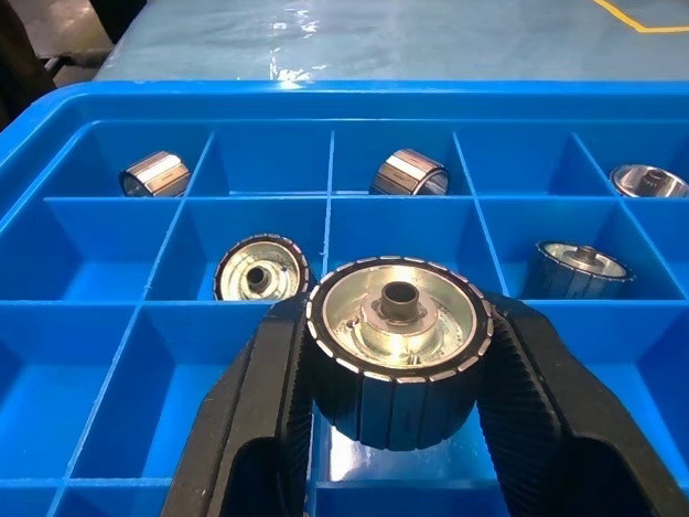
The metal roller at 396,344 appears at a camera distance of 76 mm.
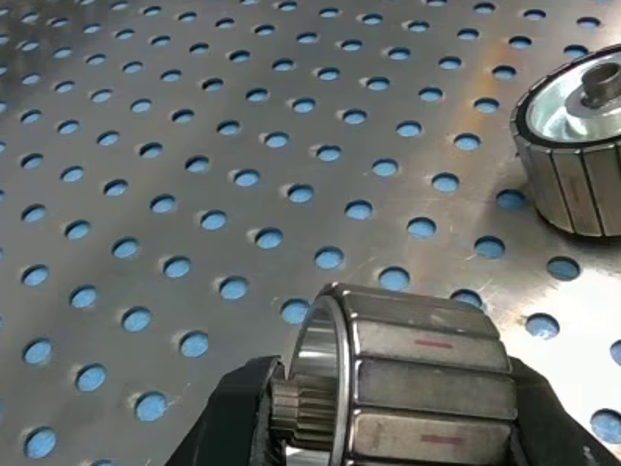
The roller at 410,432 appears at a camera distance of 72 mm.
